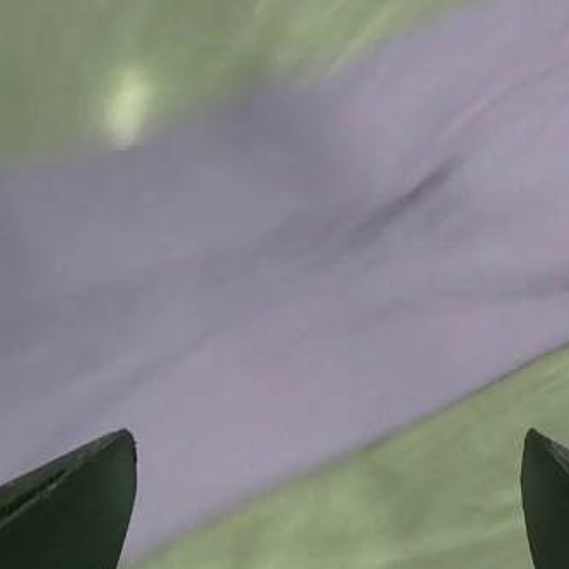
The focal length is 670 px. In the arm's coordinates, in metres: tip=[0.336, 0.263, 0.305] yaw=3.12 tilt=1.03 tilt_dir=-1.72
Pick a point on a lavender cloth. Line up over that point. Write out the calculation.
Lavender cloth: at (260, 287)
Going straight down, the gripper lands at: (254, 455)
Error right in the picture ≈ 0.002 m
Error up in the picture ≈ 0.110 m
Picture right, in the arm's axes = (cos(yaw), sin(yaw)) = (cos(3.12), sin(3.12)) = (-1.000, 0.022)
Picture up, in the arm's axes = (-sin(yaw), cos(yaw)) = (-0.022, -1.000)
Move = error right × picture right + error up × picture up = 0.002 × (-1.000, 0.022) + 0.110 × (-0.022, -1.000) = (-0.004, -0.110) m
Goal = tip + move = (0.336, 0.263) + (-0.004, -0.110) = (0.332, 0.153) m
Length of the move = √((-0.004)² + (-0.110)²) = 0.110 m
Already lined up (within 0.02 m)? 0.110 ≥ 0.02, so no
